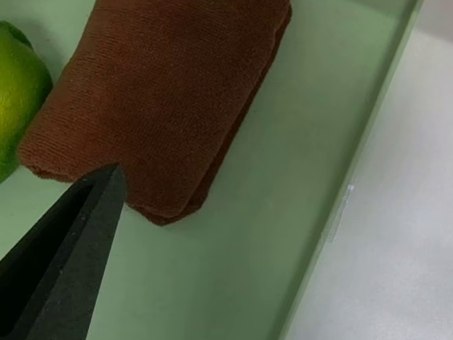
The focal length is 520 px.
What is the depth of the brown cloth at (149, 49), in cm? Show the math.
True span ≈ 7.7 cm
Edge pixels: (87, 20), (252, 98)
Span in pixels = √((252 - 87)² + (98 - 20)²) = 183 px
Depth = focal length × true span / span in pixels = 520 × 7.7 / 183 = 21.9 cm
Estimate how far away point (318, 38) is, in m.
0.262
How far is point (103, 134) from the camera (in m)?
0.204
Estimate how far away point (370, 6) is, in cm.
26.3
